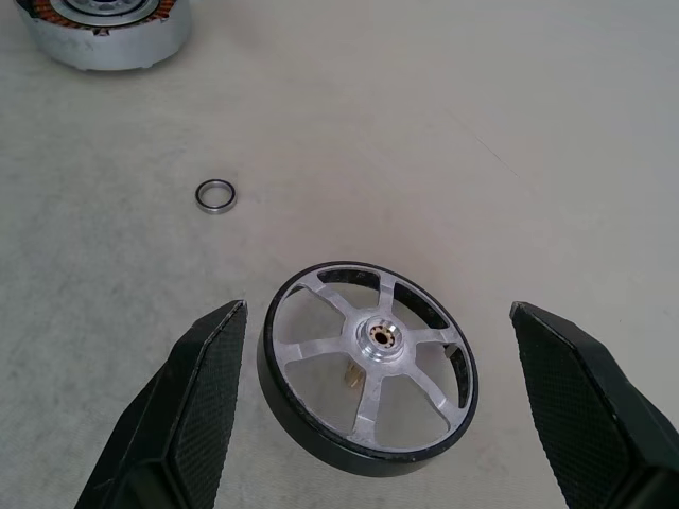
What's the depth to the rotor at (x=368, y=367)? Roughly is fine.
0.12 m or so.
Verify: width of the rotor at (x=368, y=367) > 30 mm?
yes
